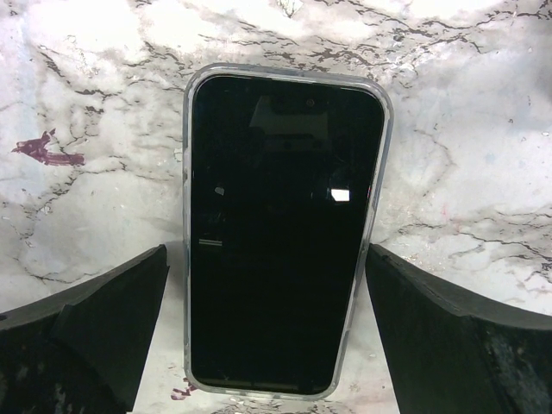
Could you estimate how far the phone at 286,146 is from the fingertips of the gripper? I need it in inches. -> 1.9
